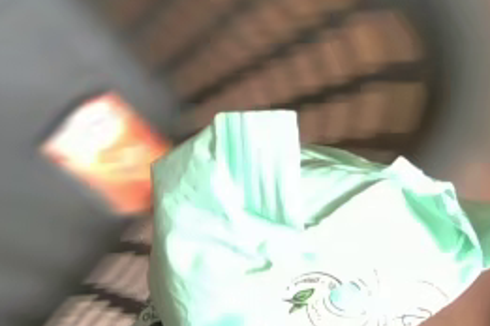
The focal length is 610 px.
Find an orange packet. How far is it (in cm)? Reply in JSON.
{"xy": [104, 143], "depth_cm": 40.3}
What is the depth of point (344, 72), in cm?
30.8
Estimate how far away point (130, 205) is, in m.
0.406
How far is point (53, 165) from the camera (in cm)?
41.5
